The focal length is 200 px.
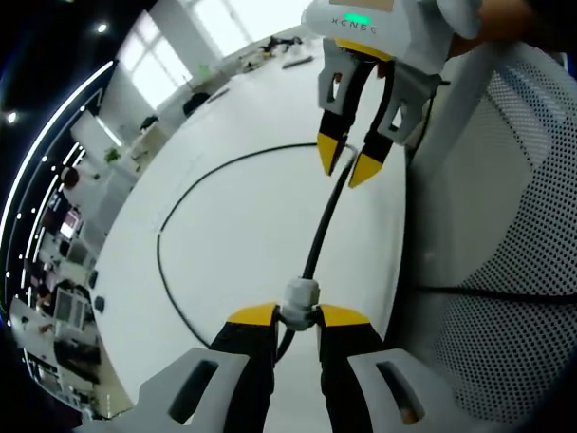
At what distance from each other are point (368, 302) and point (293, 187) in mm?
210

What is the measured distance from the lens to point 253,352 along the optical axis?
6.5 cm

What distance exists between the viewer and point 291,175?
343mm

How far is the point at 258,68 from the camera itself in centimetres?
111.2

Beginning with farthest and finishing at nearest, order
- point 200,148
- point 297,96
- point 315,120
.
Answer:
1. point 200,148
2. point 297,96
3. point 315,120

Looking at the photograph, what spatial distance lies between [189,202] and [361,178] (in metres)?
0.415

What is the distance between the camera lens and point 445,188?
168mm

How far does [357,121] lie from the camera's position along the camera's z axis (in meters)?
0.356

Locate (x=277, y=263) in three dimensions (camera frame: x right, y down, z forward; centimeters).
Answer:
(-1.5, 6.2, 26.3)

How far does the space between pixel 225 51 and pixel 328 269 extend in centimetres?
273.6

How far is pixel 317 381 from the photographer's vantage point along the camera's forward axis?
0.527 feet

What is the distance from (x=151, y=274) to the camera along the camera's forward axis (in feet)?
1.219

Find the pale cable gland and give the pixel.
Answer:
(300,299)

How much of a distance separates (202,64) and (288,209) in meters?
2.800

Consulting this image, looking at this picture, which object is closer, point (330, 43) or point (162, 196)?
point (330, 43)

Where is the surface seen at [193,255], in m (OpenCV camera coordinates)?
(-0.179, 0.074, 0.341)

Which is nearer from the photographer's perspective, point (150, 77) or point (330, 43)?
point (330, 43)

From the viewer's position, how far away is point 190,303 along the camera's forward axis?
285mm

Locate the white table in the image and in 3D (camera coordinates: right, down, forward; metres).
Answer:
[247,203], at (-0.073, -0.023, 0.351)
